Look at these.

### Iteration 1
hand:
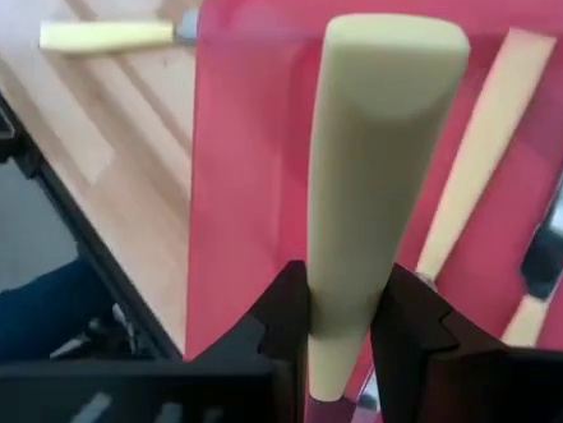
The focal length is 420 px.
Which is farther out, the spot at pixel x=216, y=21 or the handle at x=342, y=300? The spot at pixel x=216, y=21
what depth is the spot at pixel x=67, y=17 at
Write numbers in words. Eleven inches
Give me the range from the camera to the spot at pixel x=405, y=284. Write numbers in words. Three inches

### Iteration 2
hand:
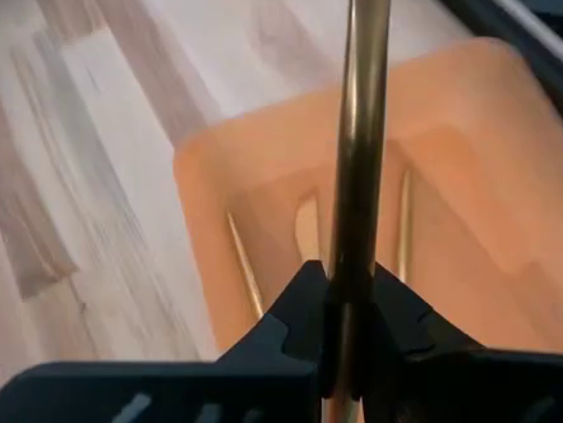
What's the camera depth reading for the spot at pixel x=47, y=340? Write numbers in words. Ten inches
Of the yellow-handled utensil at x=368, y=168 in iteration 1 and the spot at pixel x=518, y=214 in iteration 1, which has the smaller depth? The yellow-handled utensil at x=368, y=168 in iteration 1
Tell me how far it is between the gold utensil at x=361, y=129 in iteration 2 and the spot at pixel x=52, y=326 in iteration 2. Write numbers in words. Ten inches
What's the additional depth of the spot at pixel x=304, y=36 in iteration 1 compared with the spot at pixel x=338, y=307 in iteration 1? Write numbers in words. Five inches
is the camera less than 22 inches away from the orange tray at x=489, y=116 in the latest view Yes
